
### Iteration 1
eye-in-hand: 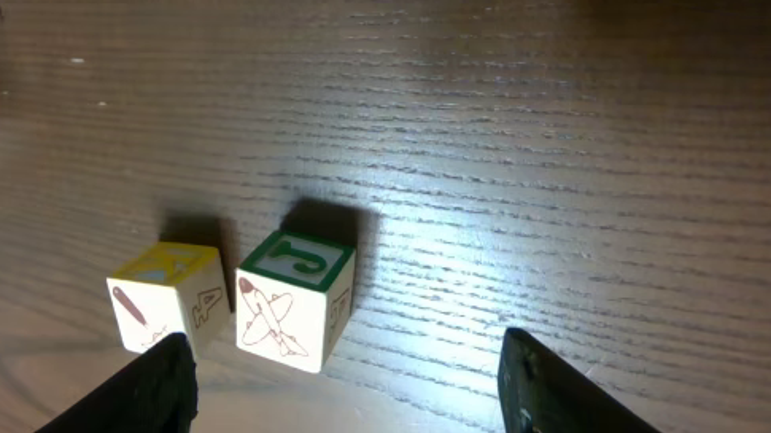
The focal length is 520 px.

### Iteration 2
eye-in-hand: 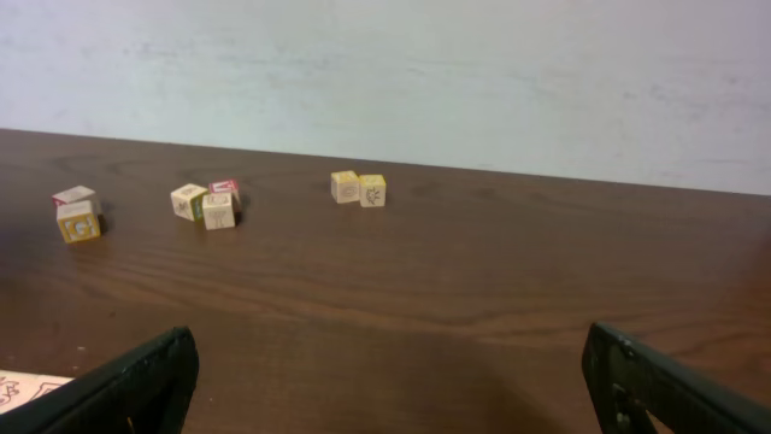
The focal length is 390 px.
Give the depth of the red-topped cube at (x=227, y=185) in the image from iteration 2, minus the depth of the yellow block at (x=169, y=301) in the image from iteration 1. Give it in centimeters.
27.9 cm

